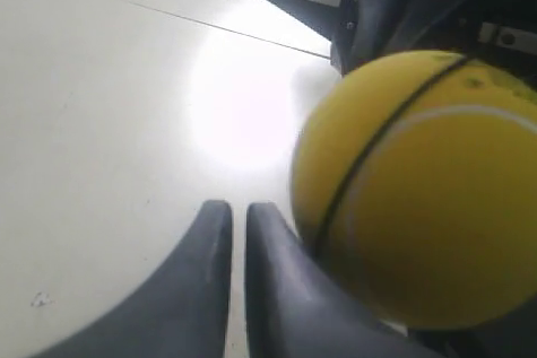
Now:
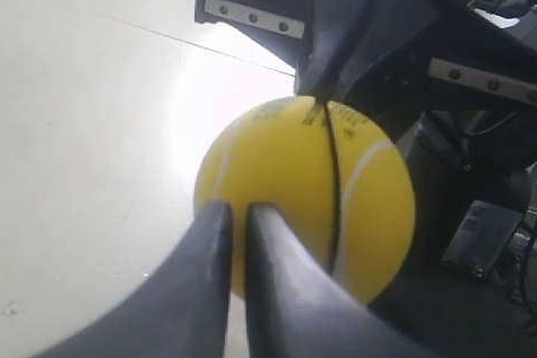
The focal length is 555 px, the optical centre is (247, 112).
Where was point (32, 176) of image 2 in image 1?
[51, 163]
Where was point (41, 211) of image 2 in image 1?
[63, 199]
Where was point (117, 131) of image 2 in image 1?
[133, 114]
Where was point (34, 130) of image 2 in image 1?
[49, 116]
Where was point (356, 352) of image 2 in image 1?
on the gripper
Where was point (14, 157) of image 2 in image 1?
[31, 144]
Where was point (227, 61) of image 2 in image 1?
[239, 39]
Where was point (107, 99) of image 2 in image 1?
[121, 82]
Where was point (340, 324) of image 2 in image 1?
on the gripper
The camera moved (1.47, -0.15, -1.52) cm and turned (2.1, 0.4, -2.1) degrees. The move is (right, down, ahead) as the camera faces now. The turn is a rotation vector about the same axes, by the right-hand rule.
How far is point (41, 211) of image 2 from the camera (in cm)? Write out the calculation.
In image 1: (63, 199)
Lens distortion: small
Without the rotation = (63, 199) rotated by (-2.1, -0.4, 2.1) degrees = (54, 213)
Parallax in x = 54 − 41 = 13 px
Pixels from centre = 54 − 247 = -193 px
Depth = (focal length × move right − pixels from centre × move ahead) / parallax = (555 × 1.47 − (-193) × (-1.52)) / 13 = (815.85 − 293.36) / 13 = 522.49 / 13 = 40.2 cm
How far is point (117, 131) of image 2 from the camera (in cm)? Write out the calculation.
In image 1: (133, 114)
Lens distortion: small
Without the rotation = (133, 114) rotated by (-2.1, -0.4, 2.1) degrees = (129, 130)
Parallax in x = 129 − 117 = 12 px
Pixels from centre = 129 − 247 = -118 px
Depth = (focal length × move right − pixels from centre × move ahead) / parallax = (555 × 1.47 − (-118) × (-1.52)) / 12 = (815.85 − 179.36) / 12 = 636.49 / 12 = 53.0 cm
